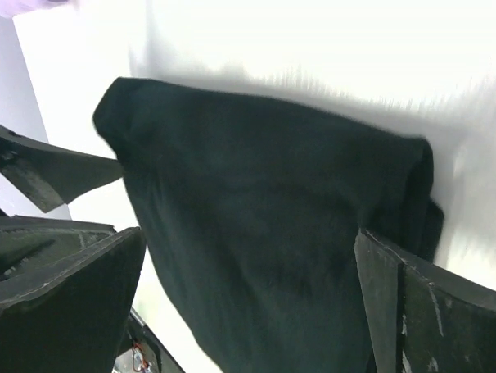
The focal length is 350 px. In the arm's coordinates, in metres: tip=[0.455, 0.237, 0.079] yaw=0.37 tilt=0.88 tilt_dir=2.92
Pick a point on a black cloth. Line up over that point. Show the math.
Black cloth: pixel (261, 176)
Going straight down, the gripper lands at: (307, 205)
Offset right in the picture ≈ -0.033 m
Offset up in the picture ≈ 0.006 m
Picture right, in the arm's axes = (cos(yaw), sin(yaw)) = (cos(0.37), sin(0.37)) = (0.932, 0.362)
Picture up, in the arm's axes = (-sin(yaw), cos(yaw)) = (-0.362, 0.932)
Move = offset right × picture right + offset up × picture up = -0.033 × (0.932, 0.362) + 0.006 × (-0.362, 0.932) = (-0.033, -0.006) m
New position = tip + move = (0.455, 0.237) + (-0.033, -0.006) = (0.422, 0.231) m
Length of the move = √((-0.033)² + (-0.006)²) = 0.034 m
Lined up before moving (within 0.02 m)? 0.034 ≥ 0.02, so no
